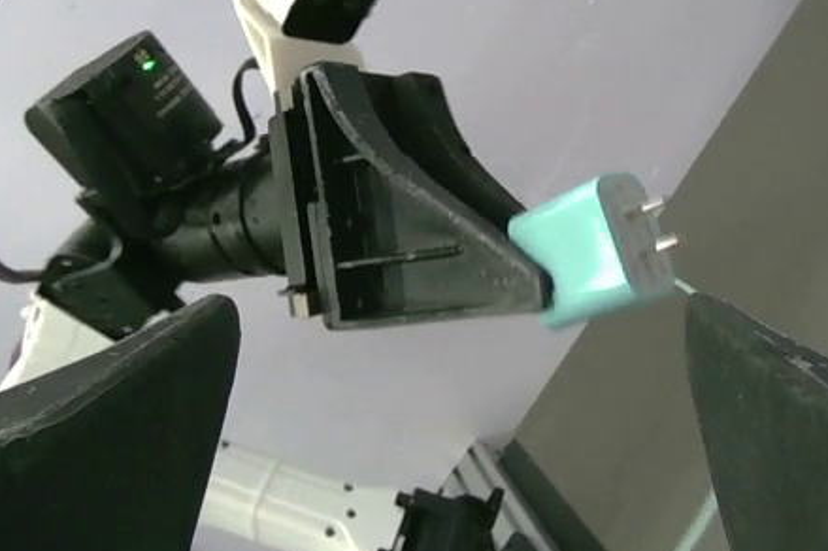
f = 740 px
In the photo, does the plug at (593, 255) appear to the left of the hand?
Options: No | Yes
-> No
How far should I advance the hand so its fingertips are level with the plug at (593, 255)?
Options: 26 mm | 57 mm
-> 57 mm
